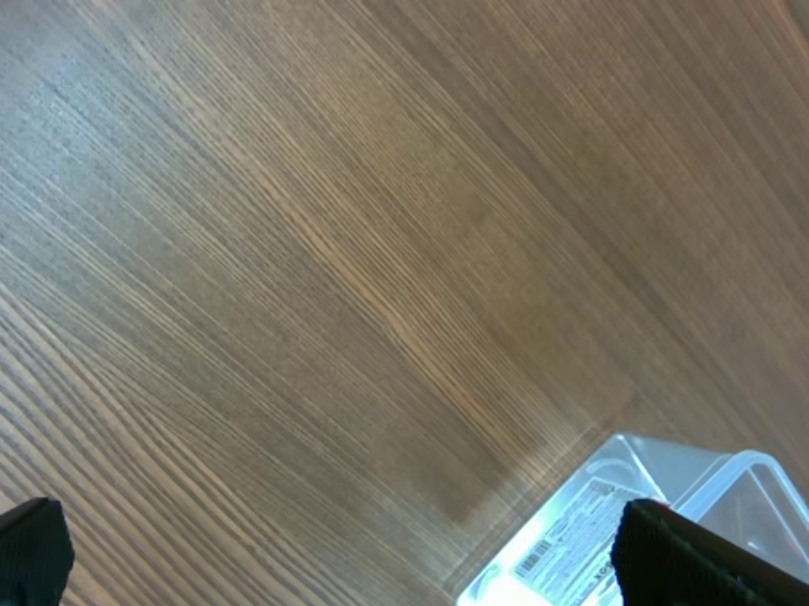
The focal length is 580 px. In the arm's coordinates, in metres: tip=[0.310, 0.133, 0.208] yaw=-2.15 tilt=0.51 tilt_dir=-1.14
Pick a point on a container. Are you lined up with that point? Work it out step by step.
Container: pixel (542, 596)
Going straight down, the gripper lands at: (225, 372)
Gap right in the picture ≈ 0.158 m
Gap up in the picture ≈ -0.115 m
Picture right, in the arm's axes = (cos(yaw), sin(yaw)) = (cos(-2.15), sin(-2.15)) = (-0.547, -0.837)
Picture up, in the arm's axes = (-sin(yaw), cos(yaw)) = (0.837, -0.547)
Move = gap right * picture right + gap up * picture up = 0.158 * (-0.547, -0.837) + (-0.115) * (0.837, -0.547) = (-0.183, -0.069) m
Goal = tip + move = (0.310, 0.133) + (-0.183, -0.069) = (0.127, 0.064) m
Length of the move = sqrt((-0.183)^2 + (-0.069)^2) = 0.196 m
Lined up (within 0.02 m)? 0.196 >= 0.02, so no
